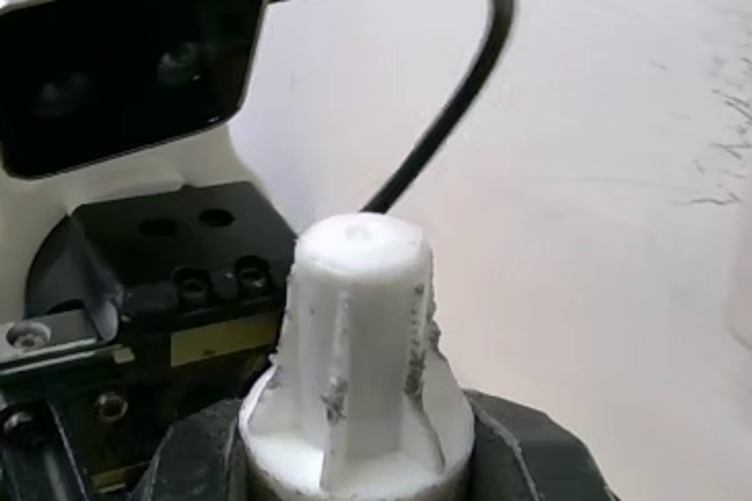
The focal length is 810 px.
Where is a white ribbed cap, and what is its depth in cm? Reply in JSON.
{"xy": [357, 425], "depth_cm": 8.1}
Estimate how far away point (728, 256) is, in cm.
25.6
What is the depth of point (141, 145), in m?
0.131
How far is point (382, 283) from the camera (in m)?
0.076
